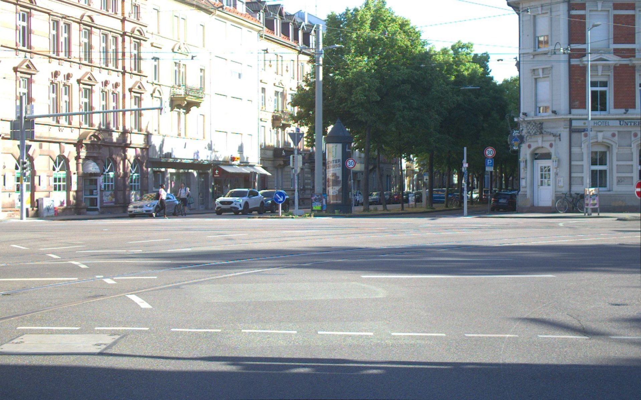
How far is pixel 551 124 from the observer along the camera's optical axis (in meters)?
58.7

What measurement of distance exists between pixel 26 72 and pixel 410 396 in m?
55.9

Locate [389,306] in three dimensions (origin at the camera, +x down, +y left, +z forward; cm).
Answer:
(128, -82, 1326)

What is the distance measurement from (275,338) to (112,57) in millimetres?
62530

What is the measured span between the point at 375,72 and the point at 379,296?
52.8 meters

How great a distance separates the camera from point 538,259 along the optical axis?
2068cm

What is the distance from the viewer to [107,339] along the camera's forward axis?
33.1 ft

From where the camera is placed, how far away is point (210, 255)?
2123 cm

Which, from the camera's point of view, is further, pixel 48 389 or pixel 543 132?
pixel 543 132

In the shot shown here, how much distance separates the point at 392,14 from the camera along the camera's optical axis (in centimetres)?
6951

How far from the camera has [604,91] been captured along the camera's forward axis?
63.4 metres

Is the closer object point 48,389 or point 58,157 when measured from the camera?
point 48,389

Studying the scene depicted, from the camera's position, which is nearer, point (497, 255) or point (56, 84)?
point (497, 255)

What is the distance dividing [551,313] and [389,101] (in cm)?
5822

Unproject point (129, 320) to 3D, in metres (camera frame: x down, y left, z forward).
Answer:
(1.25, 1.91, 11.57)

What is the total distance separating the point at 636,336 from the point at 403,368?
3133 mm

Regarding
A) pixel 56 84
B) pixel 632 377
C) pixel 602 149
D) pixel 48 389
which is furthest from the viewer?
pixel 56 84

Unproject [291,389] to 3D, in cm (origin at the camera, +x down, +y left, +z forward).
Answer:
(137, 19, 813)

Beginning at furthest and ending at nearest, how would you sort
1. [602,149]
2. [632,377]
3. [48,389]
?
[602,149] → [632,377] → [48,389]

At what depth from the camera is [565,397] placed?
8.02 meters

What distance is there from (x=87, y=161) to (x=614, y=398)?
203 feet

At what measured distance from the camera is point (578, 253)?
22325 mm

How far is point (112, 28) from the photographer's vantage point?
7075 centimetres
